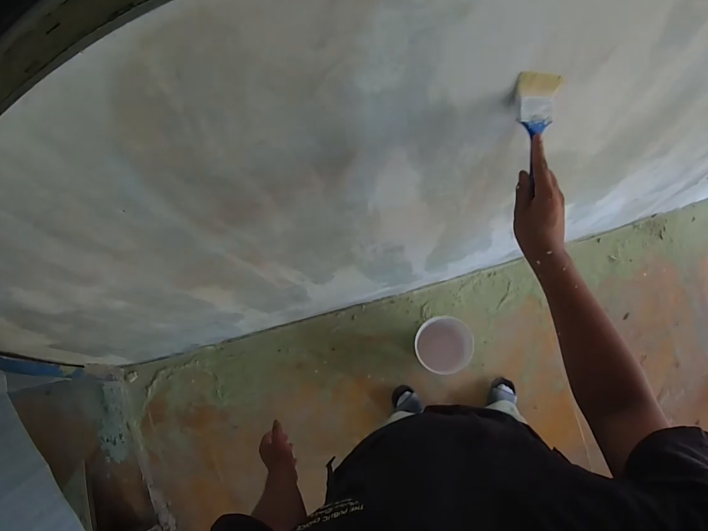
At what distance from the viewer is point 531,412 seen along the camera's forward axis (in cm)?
134.2

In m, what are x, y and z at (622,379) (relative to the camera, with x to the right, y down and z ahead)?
(0.281, 0.131, 0.333)

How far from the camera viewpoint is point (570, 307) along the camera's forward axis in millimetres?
402

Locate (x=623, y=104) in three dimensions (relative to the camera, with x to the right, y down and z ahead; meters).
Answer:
(0.419, -0.263, 0.472)

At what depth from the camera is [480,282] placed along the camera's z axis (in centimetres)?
151.9

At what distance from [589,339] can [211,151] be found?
0.484 meters

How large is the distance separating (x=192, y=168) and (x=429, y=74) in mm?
298

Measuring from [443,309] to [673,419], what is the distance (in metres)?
1.281

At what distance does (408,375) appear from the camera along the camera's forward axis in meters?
1.403

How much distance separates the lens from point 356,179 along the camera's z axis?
1.886ft

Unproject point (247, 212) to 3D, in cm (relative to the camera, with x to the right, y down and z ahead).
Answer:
(-16.7, -7.9, 58.2)

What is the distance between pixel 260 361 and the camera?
1.512m

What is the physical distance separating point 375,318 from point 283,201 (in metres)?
1.015

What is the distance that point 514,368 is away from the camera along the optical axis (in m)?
1.403

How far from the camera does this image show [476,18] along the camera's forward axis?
0.990 feet

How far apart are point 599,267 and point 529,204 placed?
1.278m

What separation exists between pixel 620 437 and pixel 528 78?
0.435 metres

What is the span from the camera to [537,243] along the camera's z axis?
44.2 cm
